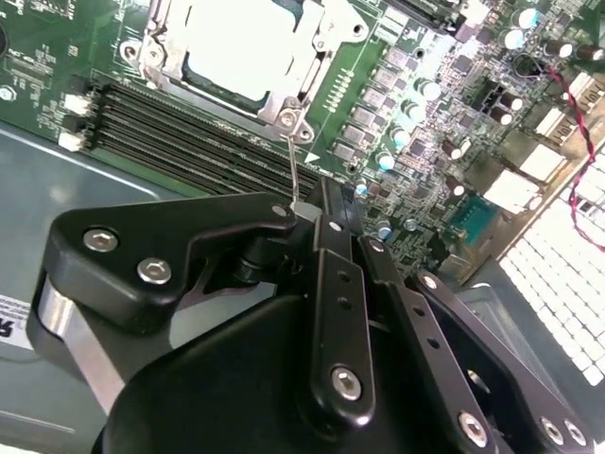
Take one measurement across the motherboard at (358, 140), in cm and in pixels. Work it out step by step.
True span ≈ 27.0 cm
Endpoints: (51, 140), (578, 140)
Span in the image = 578 - 51 = 527 px
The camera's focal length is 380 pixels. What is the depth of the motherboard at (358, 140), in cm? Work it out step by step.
Depth = focal length * true span / span in the image = 380 * 27.0 / 527 = 19.5 cm
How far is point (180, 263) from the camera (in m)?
0.08
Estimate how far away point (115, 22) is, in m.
0.17
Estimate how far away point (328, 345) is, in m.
0.07
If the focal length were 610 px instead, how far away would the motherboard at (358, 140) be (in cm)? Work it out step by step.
Depth = focal length * true span / span in the image = 610 * 27.0 / 527 = 31.3 cm
